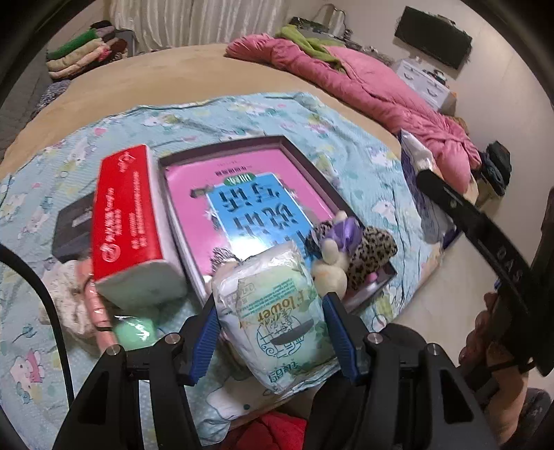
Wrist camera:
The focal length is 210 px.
Prompt: What's the actual width across the purple bow? In inches, please. Leave out the unit.
Response: 1.3

